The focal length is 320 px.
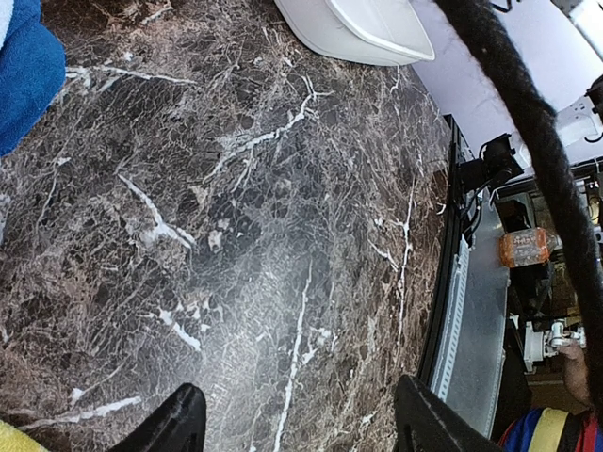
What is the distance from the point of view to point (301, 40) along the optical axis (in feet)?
1.139

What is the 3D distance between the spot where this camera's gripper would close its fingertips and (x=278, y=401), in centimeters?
17.0

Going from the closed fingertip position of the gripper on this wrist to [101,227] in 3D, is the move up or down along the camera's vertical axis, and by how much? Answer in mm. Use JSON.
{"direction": "up", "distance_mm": 54}

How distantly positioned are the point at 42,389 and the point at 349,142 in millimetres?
376

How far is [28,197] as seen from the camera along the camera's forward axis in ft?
0.479

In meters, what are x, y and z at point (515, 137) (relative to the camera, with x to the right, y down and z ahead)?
(0.432, -0.173, 0.510)

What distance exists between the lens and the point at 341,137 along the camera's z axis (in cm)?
36.7

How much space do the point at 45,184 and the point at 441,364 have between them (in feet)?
1.738

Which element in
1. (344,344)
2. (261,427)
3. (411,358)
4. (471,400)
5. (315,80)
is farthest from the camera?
(471,400)

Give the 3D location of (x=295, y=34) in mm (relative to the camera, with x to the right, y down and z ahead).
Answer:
(2, -232, 343)

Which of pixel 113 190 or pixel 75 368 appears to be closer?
pixel 75 368

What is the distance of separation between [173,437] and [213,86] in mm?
261

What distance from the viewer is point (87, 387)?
148mm

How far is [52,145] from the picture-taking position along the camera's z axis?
0.159 meters

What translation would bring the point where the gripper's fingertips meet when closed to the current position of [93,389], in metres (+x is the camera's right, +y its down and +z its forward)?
(-0.122, 0.043, 0.058)

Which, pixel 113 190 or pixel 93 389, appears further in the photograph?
pixel 113 190

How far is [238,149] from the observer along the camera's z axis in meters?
0.262

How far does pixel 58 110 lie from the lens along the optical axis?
164mm

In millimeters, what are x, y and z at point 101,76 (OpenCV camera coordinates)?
(-138, -108, 187)

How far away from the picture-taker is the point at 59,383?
0.137 m

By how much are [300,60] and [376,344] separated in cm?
33.6

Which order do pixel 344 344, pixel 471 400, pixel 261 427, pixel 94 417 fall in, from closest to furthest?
pixel 94 417 < pixel 261 427 < pixel 344 344 < pixel 471 400

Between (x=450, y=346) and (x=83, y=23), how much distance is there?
0.624 meters

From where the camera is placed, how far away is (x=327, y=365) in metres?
0.281

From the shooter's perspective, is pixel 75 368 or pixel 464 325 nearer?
pixel 75 368

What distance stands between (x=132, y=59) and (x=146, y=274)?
0.163 metres

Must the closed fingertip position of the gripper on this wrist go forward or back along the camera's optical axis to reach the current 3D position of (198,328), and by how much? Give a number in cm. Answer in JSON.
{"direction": "forward", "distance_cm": 11.5}
